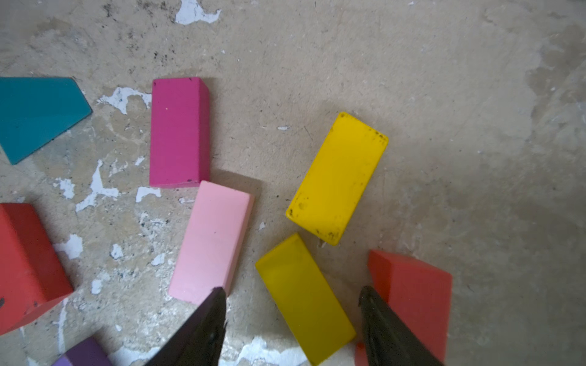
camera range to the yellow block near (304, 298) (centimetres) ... 11
